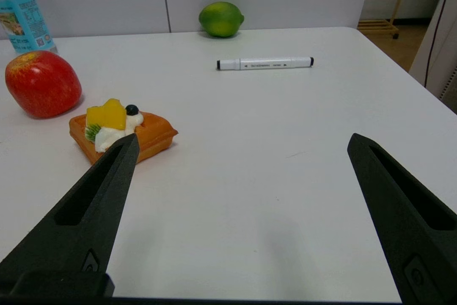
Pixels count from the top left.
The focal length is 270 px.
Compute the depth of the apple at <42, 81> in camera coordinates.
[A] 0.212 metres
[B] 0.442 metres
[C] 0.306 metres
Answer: [C] 0.306 metres
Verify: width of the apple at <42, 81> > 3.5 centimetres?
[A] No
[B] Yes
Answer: [B] Yes
